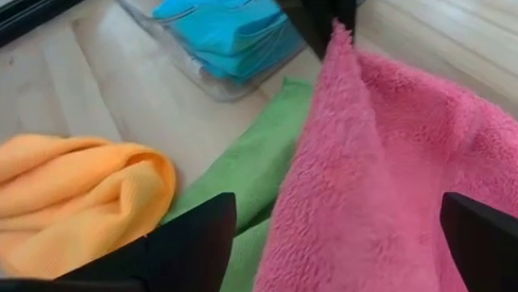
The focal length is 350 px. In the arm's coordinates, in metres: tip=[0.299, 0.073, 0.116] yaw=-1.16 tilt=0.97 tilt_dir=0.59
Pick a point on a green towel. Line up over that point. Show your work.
Green towel: at (258, 165)
Spot straight below the gripper: (378, 288)
Error right in the picture ≈ -0.076 m
Error up in the picture ≈ 0.083 m
Picture right, in the arm's axes = (cos(yaw), sin(yaw)) = (cos(-1.16), sin(-1.16)) = (0.399, -0.917)
Picture up, in the arm's axes = (-sin(yaw), cos(yaw)) = (0.917, 0.399)
Move = error right · picture right + error up · picture up = -0.076 · (0.399, -0.917) + 0.083 · (0.917, 0.399) = (0.046, 0.103) m
Goal = tip + move = (0.299, 0.073) + (0.046, 0.103) = (0.345, 0.176) m
Distance to move = √(0.046² + 0.103²) = 0.113 m
Lined up to begin with (within 0.02 m)? 0.113 ≥ 0.02, so no
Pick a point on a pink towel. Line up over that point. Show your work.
Pink towel: at (407, 140)
Spot straight below the gripper: (378, 288)
Error right in the picture ≈ 0.029 m
Error up in the picture ≈ 0.068 m
Picture right, in the arm's axes = (cos(yaw), sin(yaw)) = (cos(-1.16), sin(-1.16)) = (0.399, -0.917)
Picture up, in the arm's axes = (-sin(yaw), cos(yaw)) = (0.917, 0.399)
Move = error right · picture right + error up · picture up = 0.029 · (0.399, -0.917) + 0.068 · (0.917, 0.399) = (0.074, 0.001) m
Goal = tip + move = (0.299, 0.073) + (0.074, 0.001) = (0.373, 0.074) m
Distance to move = √(0.074² + 0.001²) = 0.074 m
Lined up to begin with (within 0.02 m)? 0.074 ≥ 0.02, so no
